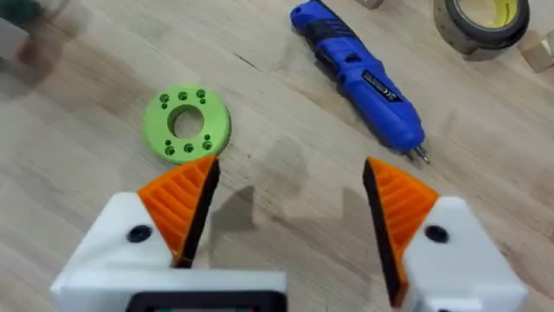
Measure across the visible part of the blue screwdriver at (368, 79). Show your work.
Actual span: about 5.0 cm
Endpoints: (345, 97), (383, 68)
Apparent span = sqrt((383 - 345)^2 + (97 - 68)^2) = 48 px
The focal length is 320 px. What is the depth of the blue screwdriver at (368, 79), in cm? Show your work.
Distance = focal length * actual span / apparent span = 320 * 5.0 / 48 = 33.3 cm
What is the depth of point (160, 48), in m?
0.368
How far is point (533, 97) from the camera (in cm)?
39.2
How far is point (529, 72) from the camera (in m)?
0.399
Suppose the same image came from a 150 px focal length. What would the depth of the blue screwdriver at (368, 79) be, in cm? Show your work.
Distance = focal length * actual span / apparent span = 150 * 5.0 / 48 = 15.6 cm
